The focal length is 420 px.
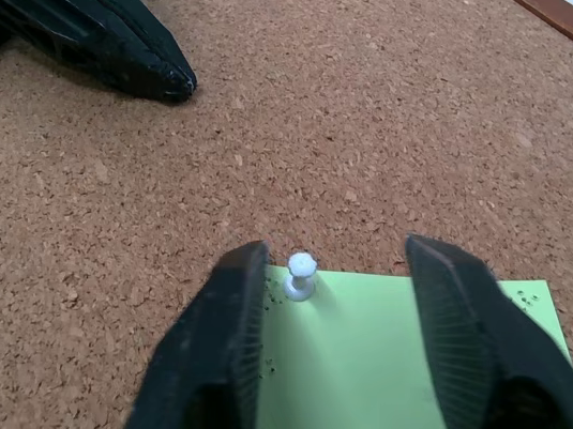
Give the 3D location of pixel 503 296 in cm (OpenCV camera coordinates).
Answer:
(3.7, 1.4, 7.0)

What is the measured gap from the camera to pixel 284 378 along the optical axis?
3.68 inches

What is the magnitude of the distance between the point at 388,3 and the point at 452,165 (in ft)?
0.306

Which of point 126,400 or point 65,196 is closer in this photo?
point 126,400

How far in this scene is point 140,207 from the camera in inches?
4.70

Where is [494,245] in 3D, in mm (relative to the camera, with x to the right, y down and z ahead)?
(57, 9, 114)

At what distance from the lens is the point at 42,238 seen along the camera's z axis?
0.372 ft

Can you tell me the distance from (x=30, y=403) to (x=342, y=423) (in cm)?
6.6

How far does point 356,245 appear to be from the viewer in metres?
0.113

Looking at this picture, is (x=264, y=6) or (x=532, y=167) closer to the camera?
(x=532, y=167)

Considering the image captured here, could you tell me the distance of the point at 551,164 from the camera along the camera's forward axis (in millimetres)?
131

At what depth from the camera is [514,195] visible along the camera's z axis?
12.4 centimetres

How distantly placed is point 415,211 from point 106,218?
0.284 feet

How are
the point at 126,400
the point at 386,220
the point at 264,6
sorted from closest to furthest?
1. the point at 126,400
2. the point at 386,220
3. the point at 264,6

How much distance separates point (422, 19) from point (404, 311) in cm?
13.2

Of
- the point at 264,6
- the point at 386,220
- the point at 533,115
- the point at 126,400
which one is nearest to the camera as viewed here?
the point at 126,400

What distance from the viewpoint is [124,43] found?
129 mm

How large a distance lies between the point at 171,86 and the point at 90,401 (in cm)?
9.3

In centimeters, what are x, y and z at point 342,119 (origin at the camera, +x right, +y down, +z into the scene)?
(1.9, -3.2, 14.0)

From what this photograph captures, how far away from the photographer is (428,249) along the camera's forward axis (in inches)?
3.38

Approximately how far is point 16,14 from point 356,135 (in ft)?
0.361

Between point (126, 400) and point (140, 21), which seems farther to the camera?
point (140, 21)

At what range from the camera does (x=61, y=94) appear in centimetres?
14.5
